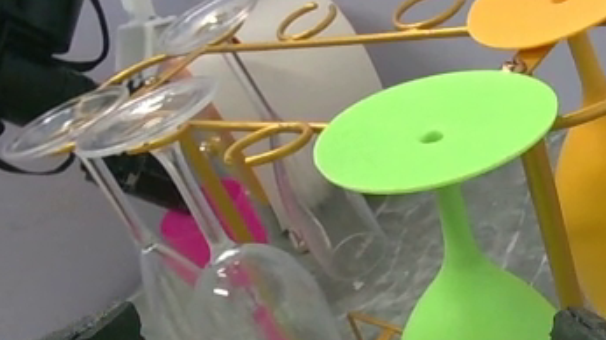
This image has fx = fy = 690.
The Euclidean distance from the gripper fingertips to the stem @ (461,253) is 8.9 centimeters.
